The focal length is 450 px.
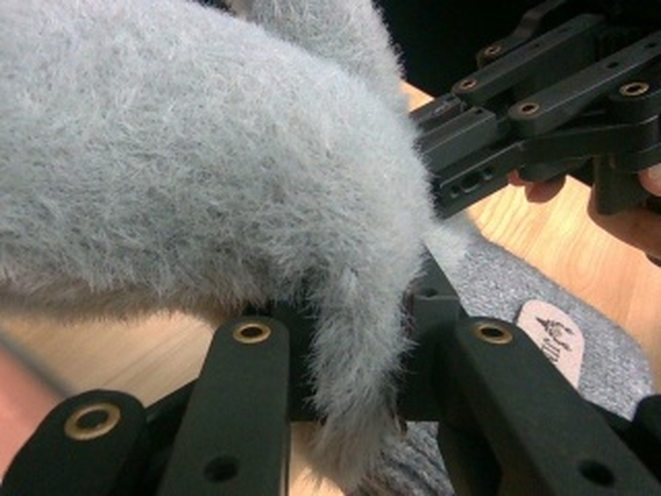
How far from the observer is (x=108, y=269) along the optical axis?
7.7 centimetres

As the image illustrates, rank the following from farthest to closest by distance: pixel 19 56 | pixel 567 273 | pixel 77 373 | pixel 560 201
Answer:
pixel 560 201 > pixel 567 273 > pixel 77 373 > pixel 19 56

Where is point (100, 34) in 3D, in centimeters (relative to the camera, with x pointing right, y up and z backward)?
(-4.0, 3.7, -7.5)

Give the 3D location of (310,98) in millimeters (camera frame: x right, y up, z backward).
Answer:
(-4, 28, -83)

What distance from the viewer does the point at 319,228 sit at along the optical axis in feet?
0.265

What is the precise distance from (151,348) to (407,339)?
0.224m

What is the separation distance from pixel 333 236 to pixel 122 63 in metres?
0.048

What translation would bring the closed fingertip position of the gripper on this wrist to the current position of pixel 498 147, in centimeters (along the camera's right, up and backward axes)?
(4.4, 3.5, -1.3)

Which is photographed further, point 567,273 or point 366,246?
point 567,273

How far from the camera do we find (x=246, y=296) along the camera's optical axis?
8.7 cm

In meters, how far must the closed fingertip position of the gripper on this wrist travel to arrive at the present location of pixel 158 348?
0.194

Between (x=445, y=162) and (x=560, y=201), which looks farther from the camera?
(x=560, y=201)

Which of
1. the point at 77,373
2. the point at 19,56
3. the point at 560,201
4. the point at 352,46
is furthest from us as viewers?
the point at 560,201

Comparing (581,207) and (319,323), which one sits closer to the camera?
(319,323)

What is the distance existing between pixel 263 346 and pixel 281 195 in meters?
0.027

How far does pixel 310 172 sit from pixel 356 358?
3.4 centimetres

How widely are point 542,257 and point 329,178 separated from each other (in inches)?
14.85

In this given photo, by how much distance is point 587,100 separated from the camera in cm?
12.1

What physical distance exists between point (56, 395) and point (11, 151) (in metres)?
0.214

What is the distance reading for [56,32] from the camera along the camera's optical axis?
7.3 centimetres

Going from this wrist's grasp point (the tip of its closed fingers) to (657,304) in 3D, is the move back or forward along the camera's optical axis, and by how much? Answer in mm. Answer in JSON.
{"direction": "forward", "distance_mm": 291}

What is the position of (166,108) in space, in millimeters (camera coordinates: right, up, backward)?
(-28, 24, -76)

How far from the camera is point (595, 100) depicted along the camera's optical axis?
121 millimetres

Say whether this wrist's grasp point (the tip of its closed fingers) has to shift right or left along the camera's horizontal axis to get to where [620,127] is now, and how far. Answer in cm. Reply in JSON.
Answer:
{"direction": "right", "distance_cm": 6.8}

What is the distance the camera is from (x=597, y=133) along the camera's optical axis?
0.385ft

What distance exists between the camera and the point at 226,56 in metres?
0.081

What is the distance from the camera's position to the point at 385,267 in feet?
0.275
